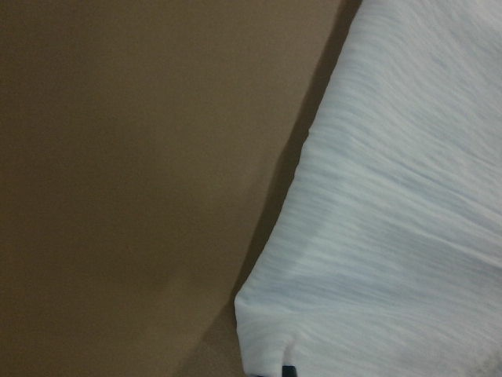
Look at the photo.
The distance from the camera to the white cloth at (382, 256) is nineteen centimetres.
